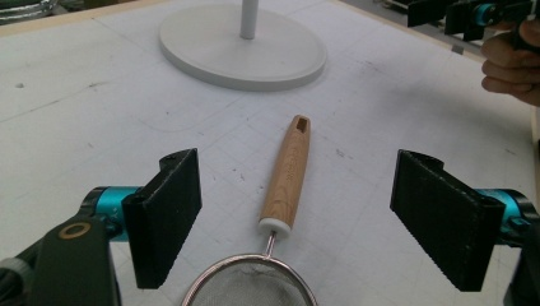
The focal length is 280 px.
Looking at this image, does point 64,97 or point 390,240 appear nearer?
point 390,240

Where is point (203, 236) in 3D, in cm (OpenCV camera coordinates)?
(-4.2, 5.3, 17.4)

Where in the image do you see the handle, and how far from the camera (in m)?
(289, 175), 0.196 m

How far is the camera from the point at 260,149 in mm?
235

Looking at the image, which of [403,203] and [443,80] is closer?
[403,203]

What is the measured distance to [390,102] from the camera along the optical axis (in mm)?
324

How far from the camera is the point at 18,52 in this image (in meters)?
0.272

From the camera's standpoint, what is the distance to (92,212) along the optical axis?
7.5 cm

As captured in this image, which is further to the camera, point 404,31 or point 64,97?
point 404,31

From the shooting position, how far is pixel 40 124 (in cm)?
21.4

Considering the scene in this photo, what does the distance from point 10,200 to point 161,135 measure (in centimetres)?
10.1

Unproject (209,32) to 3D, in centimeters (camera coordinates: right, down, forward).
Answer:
(-7.6, -15.0, 34.4)

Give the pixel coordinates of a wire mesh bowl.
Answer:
[248,287]

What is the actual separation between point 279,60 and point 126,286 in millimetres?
267

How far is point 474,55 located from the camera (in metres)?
0.482

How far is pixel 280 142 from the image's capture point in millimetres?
245

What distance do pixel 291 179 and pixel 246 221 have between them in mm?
42

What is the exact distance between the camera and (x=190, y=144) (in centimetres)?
22.6
